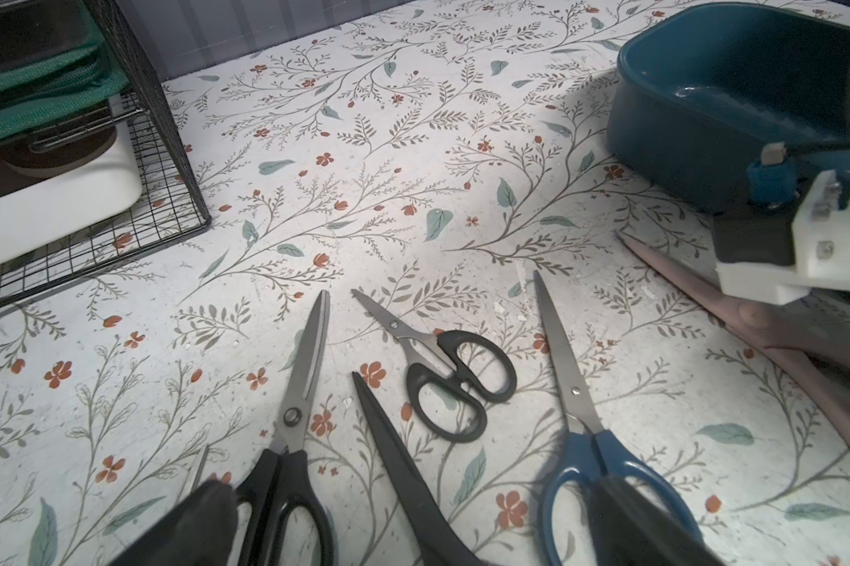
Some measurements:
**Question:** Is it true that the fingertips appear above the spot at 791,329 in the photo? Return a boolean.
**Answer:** False

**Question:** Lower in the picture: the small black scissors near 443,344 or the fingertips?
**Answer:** The fingertips

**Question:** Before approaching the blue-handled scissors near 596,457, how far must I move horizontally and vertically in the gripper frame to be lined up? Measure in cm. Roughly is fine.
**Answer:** Right 9 centimeters / down 6 centimeters

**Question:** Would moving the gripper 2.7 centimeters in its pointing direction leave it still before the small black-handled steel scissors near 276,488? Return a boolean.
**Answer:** True

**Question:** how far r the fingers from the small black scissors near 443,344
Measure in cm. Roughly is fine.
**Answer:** Approximately 13 centimeters

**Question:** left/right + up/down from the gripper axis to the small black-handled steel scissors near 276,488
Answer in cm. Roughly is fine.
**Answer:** Left 6 centimeters / down 8 centimeters

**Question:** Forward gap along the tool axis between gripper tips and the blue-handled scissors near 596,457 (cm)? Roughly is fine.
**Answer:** Approximately 6 centimeters

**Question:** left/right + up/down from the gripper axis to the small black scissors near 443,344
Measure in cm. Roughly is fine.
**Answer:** Right 2 centimeters / down 4 centimeters

